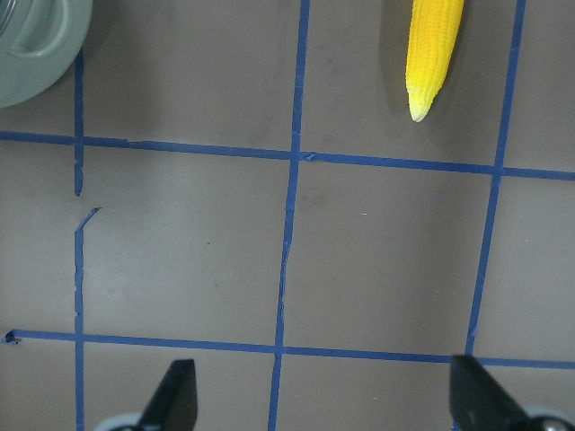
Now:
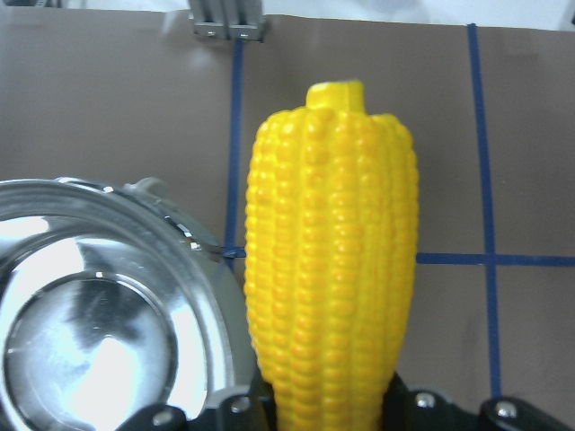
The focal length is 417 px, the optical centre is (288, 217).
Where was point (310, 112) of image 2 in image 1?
out of view
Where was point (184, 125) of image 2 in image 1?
out of view
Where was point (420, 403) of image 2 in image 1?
on the gripper
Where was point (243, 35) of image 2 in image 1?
out of view
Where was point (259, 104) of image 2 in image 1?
out of view
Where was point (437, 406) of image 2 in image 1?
on the gripper
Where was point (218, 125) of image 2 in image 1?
out of view
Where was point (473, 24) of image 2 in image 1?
out of view
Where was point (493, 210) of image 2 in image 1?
out of view
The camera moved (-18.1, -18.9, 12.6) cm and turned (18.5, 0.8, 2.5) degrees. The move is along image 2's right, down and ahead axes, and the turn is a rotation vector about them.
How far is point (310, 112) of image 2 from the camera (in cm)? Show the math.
Match in image 1: out of view, so can't triangulate
Depth by eye: about 11.6 cm
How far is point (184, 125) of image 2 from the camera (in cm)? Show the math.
Match in image 1: out of view, so can't triangulate
Depth by eye: about 39.7 cm
